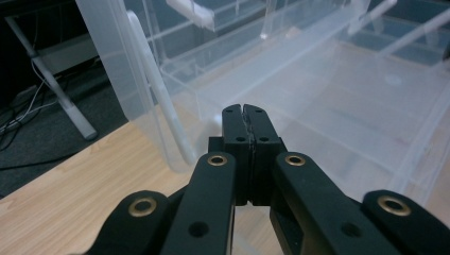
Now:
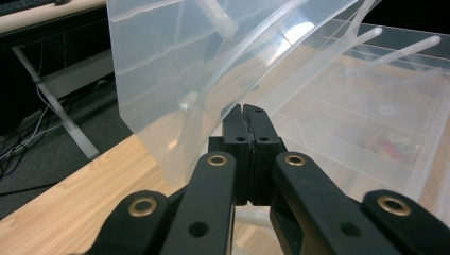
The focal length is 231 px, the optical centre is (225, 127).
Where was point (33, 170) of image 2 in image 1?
[28, 147]
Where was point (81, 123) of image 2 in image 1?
[77, 101]
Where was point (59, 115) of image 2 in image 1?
[55, 91]
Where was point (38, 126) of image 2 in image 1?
[33, 102]
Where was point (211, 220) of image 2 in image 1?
on the gripper
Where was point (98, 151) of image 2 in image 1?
[95, 131]
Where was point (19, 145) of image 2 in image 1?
[13, 120]
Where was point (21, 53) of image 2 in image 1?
[15, 24]
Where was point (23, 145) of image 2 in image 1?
[18, 120]
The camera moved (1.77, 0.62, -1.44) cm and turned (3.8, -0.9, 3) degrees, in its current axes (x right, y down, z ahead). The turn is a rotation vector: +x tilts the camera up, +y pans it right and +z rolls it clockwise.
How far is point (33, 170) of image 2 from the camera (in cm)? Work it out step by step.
In image 1: (28, 147)
Lens distortion: small
Without the rotation = (28, 147) rotated by (-3.8, 0.9, -3) degrees = (34, 172)
Disparity in y = 172 - 170 = 2 px, too small to triangulate
Depth ≈ 130.0 cm
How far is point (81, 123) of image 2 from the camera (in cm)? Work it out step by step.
In image 1: (77, 101)
Lens distortion: small
Without the rotation = (77, 101) rotated by (-3.8, 0.9, -3) degrees = (82, 124)
Disparity in x = 82 - 81 = 1 px, too small to triangulate
Depth ≈ 160.1 cm
